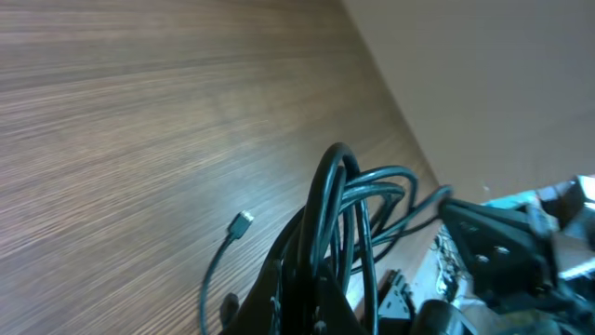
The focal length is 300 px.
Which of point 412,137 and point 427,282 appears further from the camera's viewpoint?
point 412,137

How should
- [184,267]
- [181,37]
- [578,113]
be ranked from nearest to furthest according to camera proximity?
[184,267]
[181,37]
[578,113]

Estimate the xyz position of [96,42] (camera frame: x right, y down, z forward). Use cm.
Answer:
(-25.6, -16.0, 37.8)

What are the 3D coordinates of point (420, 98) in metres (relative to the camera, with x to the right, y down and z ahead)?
(0.343, -0.196, 0.840)

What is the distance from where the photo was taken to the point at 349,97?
0.718 m

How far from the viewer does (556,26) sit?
63.1 centimetres

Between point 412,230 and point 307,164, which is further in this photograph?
point 412,230

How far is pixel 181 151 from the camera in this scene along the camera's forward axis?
405 mm

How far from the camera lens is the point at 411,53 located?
81.2 cm

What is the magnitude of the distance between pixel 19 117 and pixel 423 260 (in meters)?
0.754

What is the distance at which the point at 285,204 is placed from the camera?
19.35 inches

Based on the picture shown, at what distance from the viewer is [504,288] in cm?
27.5

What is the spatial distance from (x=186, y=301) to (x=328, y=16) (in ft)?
2.392

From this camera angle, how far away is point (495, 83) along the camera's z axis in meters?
0.728

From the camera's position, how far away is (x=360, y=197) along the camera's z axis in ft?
0.438

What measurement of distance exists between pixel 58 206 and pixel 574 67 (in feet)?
3.070

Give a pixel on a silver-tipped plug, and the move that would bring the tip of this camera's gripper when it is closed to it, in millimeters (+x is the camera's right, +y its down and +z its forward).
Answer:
(243, 223), offset (-77, 46, 335)

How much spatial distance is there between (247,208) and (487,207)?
11.84 inches
